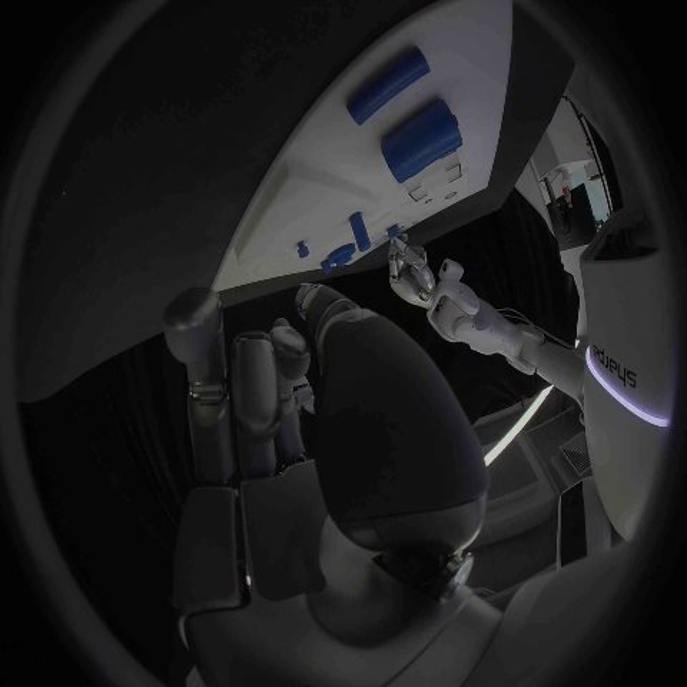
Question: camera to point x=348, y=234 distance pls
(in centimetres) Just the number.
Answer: 29

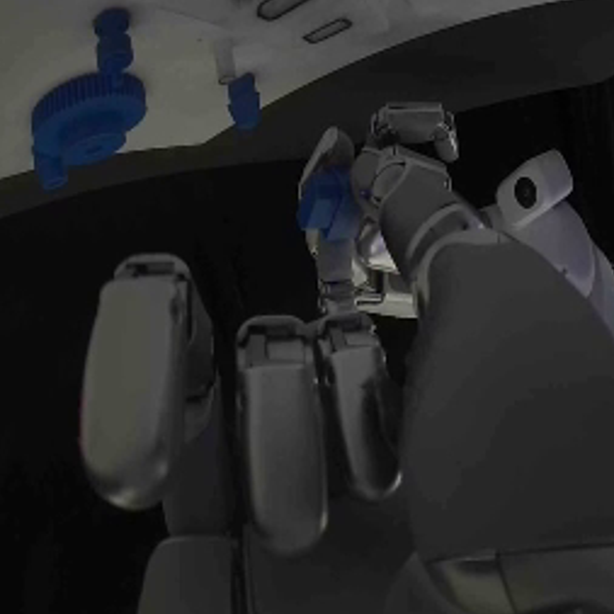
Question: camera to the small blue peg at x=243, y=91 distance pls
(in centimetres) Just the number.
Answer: 19

